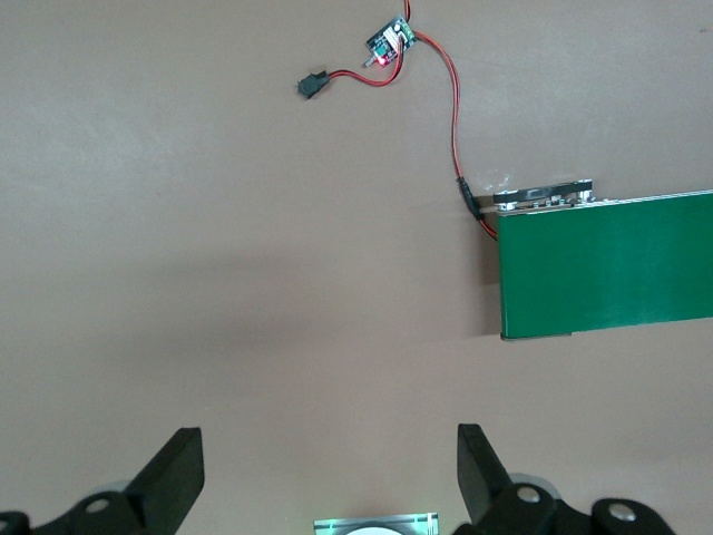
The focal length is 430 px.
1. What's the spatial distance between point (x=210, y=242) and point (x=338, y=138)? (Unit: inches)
8.5 inches.
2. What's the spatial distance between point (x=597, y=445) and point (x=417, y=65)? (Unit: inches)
23.1 inches.
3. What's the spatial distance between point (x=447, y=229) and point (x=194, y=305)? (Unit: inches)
14.1 inches.
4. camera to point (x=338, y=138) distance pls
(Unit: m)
0.535 metres.
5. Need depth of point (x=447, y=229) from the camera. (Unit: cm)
55.9 centimetres.
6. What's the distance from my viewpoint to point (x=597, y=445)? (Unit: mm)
630 millimetres.
